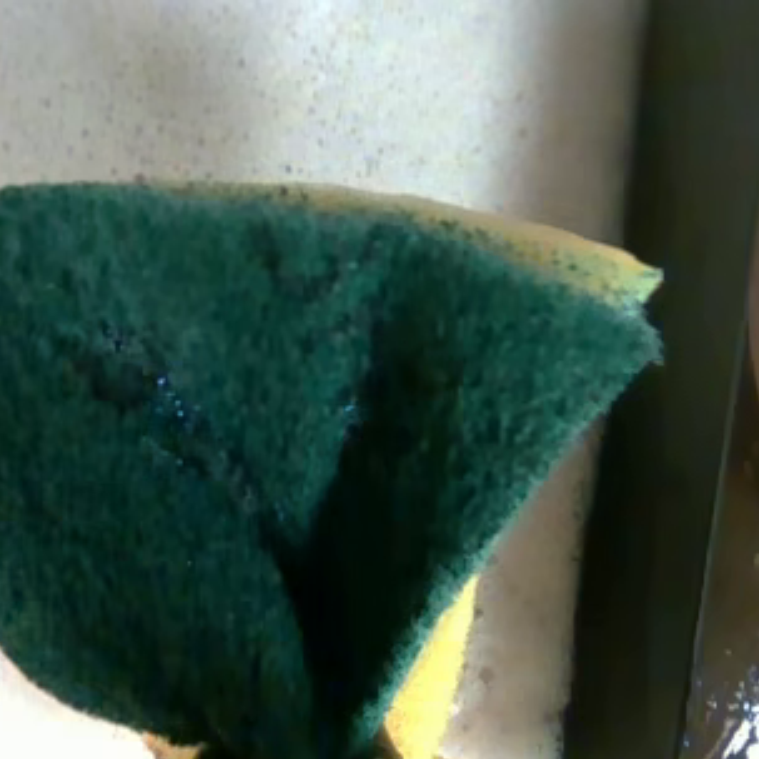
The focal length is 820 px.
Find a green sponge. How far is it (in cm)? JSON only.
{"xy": [229, 402], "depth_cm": 7.3}
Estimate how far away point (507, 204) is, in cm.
13.6
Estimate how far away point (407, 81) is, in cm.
13.1
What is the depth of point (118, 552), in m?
0.075
